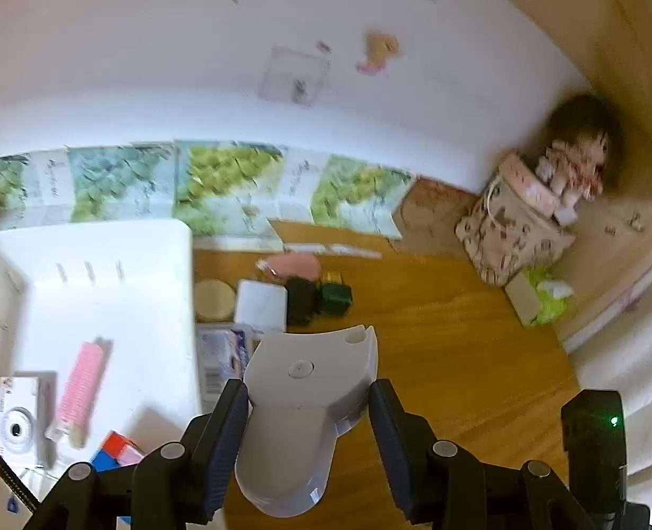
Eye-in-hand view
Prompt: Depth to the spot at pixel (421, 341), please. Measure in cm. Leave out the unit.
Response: 41.5

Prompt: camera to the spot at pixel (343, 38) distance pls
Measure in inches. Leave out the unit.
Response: 12.5

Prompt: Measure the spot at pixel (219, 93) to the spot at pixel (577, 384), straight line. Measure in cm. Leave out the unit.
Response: 79.7

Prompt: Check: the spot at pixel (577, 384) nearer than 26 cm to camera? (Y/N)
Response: N

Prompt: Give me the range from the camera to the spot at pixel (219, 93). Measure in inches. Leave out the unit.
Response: 13.2

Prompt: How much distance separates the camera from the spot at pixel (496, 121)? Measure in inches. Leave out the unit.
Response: 17.7

